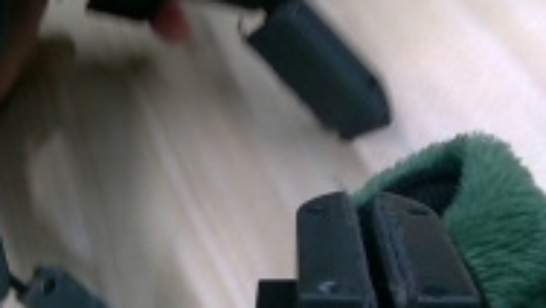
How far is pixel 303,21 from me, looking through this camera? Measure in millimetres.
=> Maybe 161 millimetres.
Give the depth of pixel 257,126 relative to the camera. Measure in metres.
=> It's 0.192 metres away.
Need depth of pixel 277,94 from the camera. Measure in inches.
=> It's 7.8 inches away.
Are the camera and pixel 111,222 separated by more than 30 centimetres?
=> No
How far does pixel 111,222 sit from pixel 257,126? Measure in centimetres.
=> Straight line: 5.1 centimetres.
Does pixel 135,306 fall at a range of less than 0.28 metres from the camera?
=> Yes
